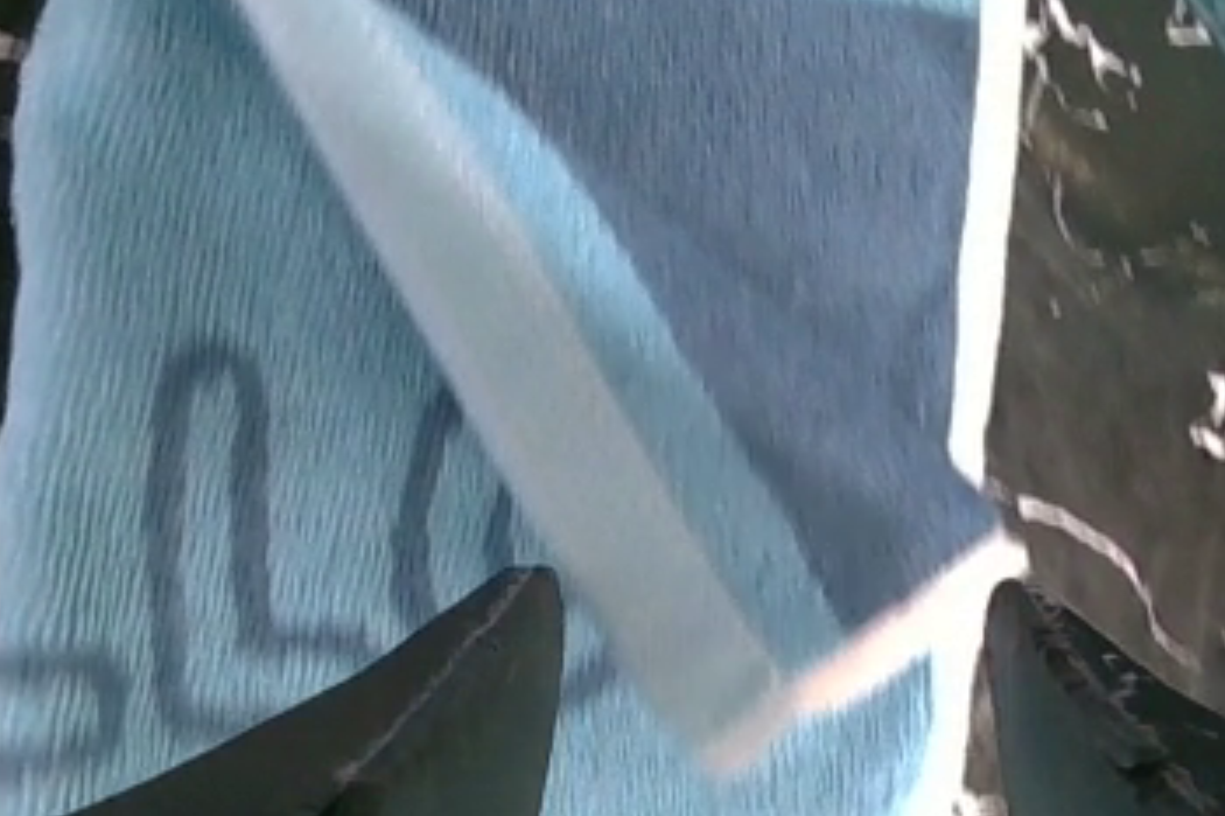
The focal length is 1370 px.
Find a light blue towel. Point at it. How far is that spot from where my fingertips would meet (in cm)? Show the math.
Where the fingertips would meet: pixel (771, 621), depth ≈ 14.9 cm
Light blue towel: pixel (516, 131), depth ≈ 15.2 cm
Forward = object depth − fingertip depth = 15.2 − 14.9 = 0.3 cm
Right of the fingertips ≈ -2.8 cm
Down from the fingertips ≈ -5.4 cm
Distance = √(forward² + right² + down²) = √(0.3² + (-2.8)² + (-5.4)²) = 6.1 cm
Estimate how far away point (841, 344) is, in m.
0.178
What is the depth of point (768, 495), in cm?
16.1
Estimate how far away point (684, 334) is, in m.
0.160
